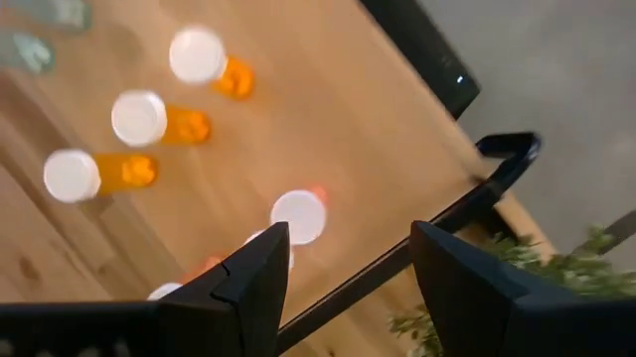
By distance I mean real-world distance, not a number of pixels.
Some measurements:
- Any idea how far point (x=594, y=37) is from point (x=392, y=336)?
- It comes to 1.292m.
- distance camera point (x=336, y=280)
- The camera is 0.224m from point (x=336, y=280).
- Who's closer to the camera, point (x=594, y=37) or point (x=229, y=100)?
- Pretty sure it's point (x=229, y=100).
